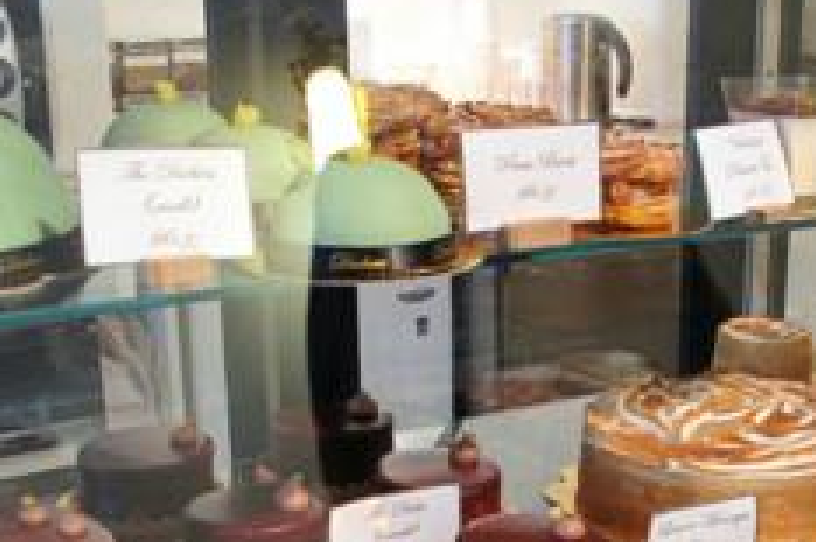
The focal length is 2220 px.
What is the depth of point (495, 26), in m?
1.406
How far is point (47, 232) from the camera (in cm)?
109.9
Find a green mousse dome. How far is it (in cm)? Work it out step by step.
Location: (376, 204)
Edges: (316, 197), (450, 215)
Size in the image = √((450 - 316)² + (215 - 197)²) = 135 px
Physical size ≈ 7.2 cm
Depth = focal length · physical size / size in the image = 2220 · 7.2 / 135 = 118.4 cm
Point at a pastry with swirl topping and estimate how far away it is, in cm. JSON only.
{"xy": [737, 459], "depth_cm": 131.7}
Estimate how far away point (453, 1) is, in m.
1.401
